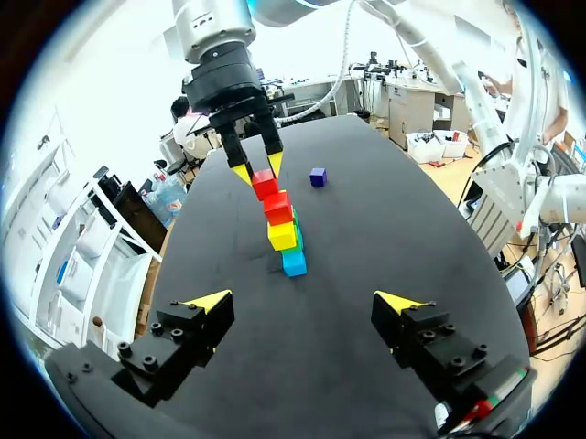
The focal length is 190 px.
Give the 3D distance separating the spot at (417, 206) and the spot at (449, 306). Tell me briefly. Around 8.3 inches.
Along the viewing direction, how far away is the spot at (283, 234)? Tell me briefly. Looks like 9.6 inches.
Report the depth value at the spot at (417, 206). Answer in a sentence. It's about 13.4 inches away.
